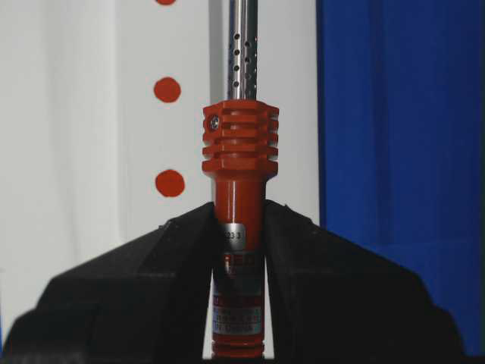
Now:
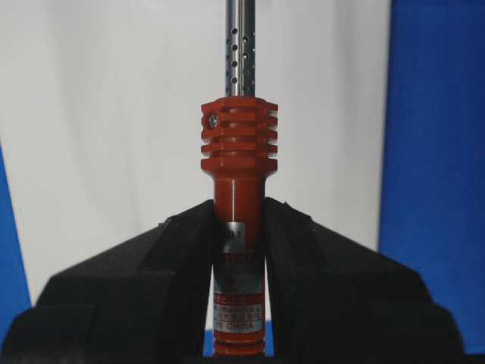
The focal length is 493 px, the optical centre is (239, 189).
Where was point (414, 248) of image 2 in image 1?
out of view
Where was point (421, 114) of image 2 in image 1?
hidden
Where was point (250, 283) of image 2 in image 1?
moved
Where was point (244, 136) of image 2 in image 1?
moved
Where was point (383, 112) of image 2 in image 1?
hidden
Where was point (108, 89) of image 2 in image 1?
hidden
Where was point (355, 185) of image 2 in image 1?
out of view
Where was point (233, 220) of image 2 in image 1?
moved
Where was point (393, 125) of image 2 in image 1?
hidden
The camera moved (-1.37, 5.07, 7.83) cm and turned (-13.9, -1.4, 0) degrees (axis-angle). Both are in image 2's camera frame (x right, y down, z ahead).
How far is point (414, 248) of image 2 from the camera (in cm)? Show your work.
Same point in image 1: out of view, so can't triangulate
Depth by eye ≈ 36.2 cm
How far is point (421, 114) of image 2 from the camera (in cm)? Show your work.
Same point in image 1: hidden, so can't triangulate
Depth by eye ≈ 32.4 cm
